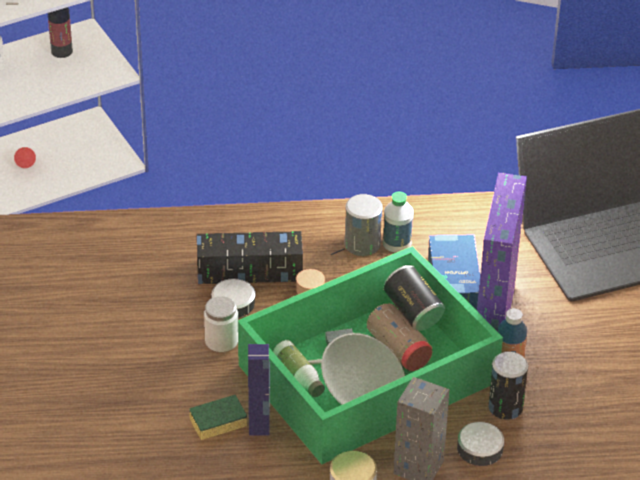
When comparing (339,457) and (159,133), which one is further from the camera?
(159,133)

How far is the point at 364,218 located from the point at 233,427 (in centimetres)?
55.1

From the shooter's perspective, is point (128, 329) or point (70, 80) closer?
point (128, 329)

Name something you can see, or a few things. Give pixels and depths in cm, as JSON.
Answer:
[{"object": "bottle", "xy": [299, 367], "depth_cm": 381.6}, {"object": "box", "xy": [249, 257], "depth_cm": 400.8}]

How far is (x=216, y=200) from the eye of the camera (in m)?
5.586

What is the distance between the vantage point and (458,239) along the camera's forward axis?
160.41 inches

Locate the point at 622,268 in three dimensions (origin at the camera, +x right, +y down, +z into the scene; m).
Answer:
(0.613, 0.058, 4.083)

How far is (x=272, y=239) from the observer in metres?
4.040

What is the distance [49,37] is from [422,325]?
2.109 meters

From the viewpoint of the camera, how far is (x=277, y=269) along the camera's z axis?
13.233ft

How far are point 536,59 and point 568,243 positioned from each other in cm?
203.3

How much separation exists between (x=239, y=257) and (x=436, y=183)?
1.727 m

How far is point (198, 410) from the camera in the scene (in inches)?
147.76

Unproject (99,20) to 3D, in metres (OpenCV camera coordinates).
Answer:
(-0.679, -0.676, 6.209)

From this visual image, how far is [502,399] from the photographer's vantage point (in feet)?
12.290

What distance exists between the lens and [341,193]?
221.05 inches

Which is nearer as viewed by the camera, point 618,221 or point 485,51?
point 618,221

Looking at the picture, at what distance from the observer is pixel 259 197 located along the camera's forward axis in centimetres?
559.8
